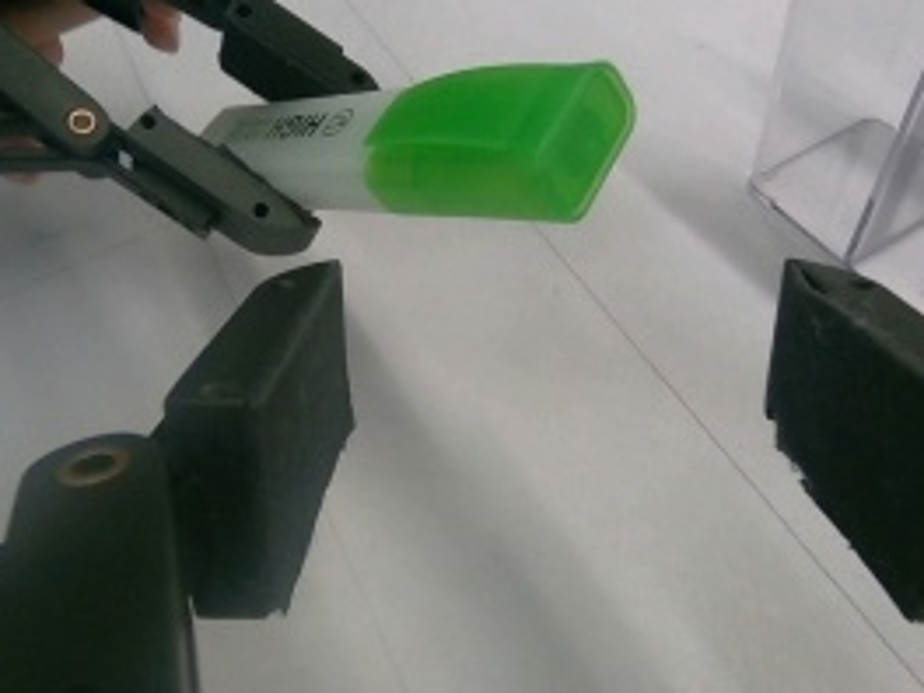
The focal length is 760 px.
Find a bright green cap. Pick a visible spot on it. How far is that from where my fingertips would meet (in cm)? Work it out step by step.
Where the fingertips would meet: at (552, 316), depth ≈ 11.2 cm
Bright green cap: at (495, 141), depth ≈ 11.2 cm
Ahead = object depth - fingertip depth = 11.2 - 11.2 = 0.0 cm
Right of the fingertips ≈ -0.8 cm
Down from the fingertips ≈ -2.6 cm
Total distance = sqrt(ahead^2 + right^2 + down^2) = sqrt(0.0^2 + (-0.8)^2 + (-2.6)^2) = 2.7 cm
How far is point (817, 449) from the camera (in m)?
0.090
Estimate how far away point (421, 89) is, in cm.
12.9
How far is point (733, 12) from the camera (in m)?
0.300
